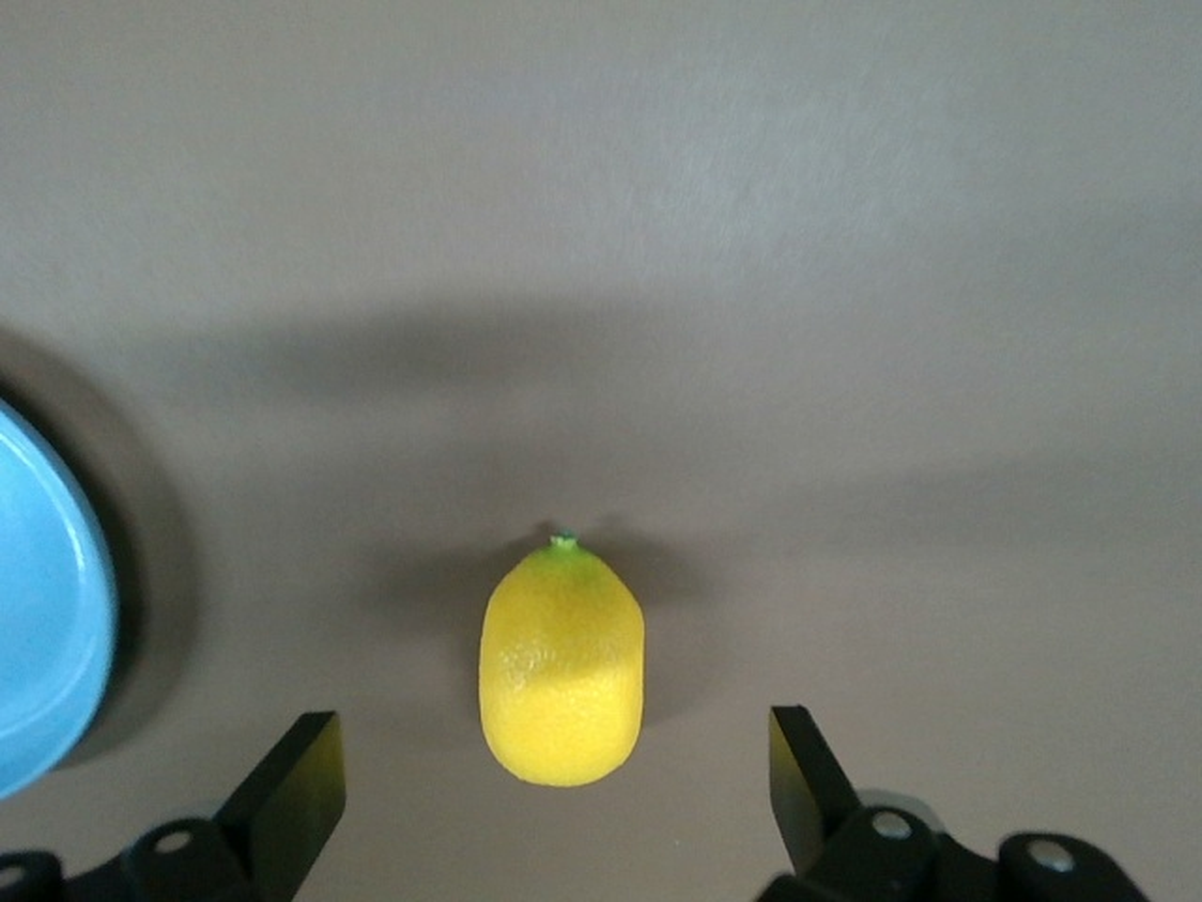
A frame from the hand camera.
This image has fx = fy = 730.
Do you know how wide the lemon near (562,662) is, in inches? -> From the image, the width of the lemon near (562,662) is estimated at 2.2 in.
